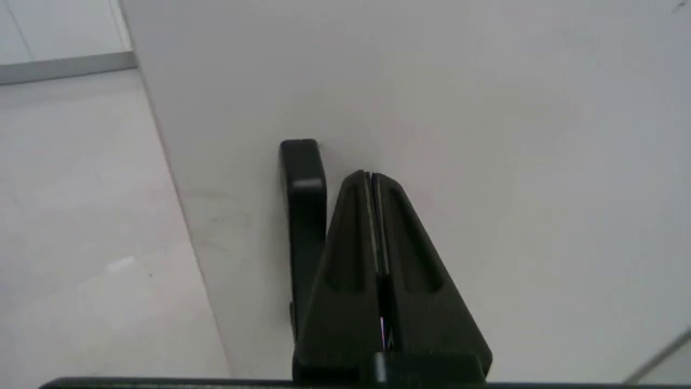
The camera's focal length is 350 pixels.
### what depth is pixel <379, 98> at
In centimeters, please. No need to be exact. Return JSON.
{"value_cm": 13}

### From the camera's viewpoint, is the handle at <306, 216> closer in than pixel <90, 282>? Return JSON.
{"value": true}

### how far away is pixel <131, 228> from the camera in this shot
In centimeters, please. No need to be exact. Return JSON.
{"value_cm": 105}

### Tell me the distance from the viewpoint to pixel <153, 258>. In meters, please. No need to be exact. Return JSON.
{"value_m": 0.96}

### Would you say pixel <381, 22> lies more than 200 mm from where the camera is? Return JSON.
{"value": false}

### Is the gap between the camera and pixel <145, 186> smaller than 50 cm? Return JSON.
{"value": false}

